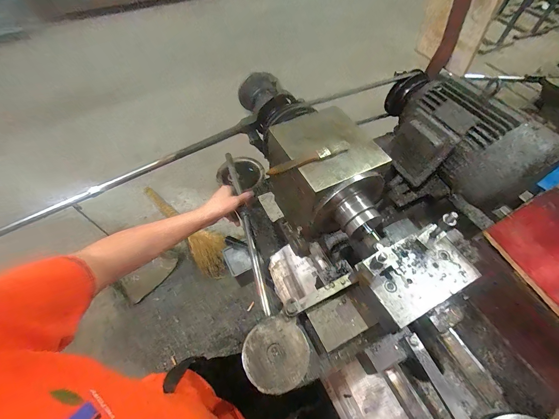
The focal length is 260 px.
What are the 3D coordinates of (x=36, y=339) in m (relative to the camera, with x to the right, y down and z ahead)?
(-0.209, 0.112, 0.226)

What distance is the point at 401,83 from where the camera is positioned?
2.268ft

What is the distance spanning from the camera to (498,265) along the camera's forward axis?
49.7cm

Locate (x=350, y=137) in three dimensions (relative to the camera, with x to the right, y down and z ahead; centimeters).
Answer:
(12.9, -13.1, 48.4)

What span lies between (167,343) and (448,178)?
1294 mm

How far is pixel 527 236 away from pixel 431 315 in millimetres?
204

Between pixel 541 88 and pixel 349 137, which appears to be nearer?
pixel 349 137

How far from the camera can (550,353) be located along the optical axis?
482 mm

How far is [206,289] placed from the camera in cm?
136.2

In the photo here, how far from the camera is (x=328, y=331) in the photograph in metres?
0.426

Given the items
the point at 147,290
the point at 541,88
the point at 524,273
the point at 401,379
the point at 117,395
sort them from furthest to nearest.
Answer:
1. the point at 147,290
2. the point at 541,88
3. the point at 524,273
4. the point at 401,379
5. the point at 117,395

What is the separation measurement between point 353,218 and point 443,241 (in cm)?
17.4

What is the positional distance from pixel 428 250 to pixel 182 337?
118.1 cm

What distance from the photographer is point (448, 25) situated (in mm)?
734

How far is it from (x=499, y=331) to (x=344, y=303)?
1.217 feet

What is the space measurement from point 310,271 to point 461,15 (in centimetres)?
77.4

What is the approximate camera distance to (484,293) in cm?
54.2

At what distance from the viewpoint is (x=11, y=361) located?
0.197 m

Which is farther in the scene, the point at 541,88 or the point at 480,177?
the point at 541,88

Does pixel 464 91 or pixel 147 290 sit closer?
pixel 464 91

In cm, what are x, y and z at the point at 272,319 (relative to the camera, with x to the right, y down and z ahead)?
(-1.2, 18.0, 43.2)

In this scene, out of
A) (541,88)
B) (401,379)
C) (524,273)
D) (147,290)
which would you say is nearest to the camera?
(401,379)

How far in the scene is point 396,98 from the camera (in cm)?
71.2
